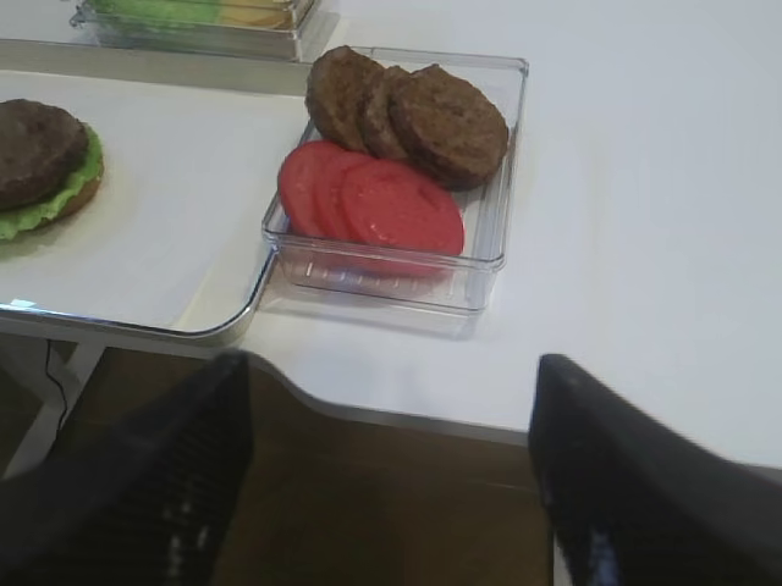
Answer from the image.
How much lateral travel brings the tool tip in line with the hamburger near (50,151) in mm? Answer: left by 215
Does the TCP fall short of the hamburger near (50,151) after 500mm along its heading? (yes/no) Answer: no
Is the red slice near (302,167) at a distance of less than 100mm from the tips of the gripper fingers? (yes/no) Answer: no
